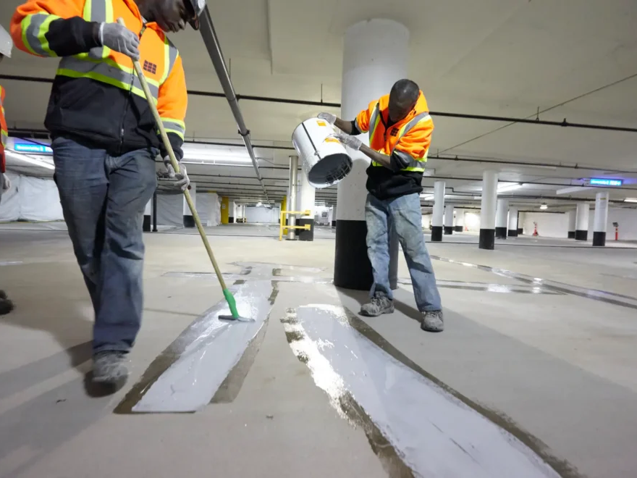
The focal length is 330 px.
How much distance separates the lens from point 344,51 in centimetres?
320

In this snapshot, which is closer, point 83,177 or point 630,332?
point 83,177

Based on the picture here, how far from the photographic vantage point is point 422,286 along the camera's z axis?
1.97 m

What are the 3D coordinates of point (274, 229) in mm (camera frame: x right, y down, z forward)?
(-2490, -516, 18609)

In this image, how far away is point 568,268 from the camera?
528cm

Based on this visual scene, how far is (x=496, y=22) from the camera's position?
128 inches

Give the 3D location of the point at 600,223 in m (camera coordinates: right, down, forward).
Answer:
(13.07, -0.72, 15.27)

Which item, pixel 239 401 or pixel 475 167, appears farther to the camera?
pixel 475 167

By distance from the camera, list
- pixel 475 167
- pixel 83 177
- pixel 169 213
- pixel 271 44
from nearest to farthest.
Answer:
pixel 83 177 → pixel 271 44 → pixel 475 167 → pixel 169 213

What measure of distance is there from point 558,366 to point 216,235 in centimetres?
1096

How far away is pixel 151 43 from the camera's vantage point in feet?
4.14

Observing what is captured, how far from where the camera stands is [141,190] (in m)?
1.21

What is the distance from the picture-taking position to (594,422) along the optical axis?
1.03 metres

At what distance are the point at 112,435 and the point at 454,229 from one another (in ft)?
111

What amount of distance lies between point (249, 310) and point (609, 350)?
1.98 meters

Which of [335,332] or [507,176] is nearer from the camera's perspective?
[335,332]

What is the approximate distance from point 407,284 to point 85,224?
2797 mm

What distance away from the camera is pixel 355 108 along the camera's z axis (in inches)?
114

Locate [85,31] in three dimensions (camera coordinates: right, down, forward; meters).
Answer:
(-0.72, -0.64, 1.00)

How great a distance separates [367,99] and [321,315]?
6.21 feet

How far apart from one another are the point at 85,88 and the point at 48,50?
13 centimetres

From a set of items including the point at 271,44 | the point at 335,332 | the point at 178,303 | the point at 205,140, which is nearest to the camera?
the point at 335,332

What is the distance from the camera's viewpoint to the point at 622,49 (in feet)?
12.7
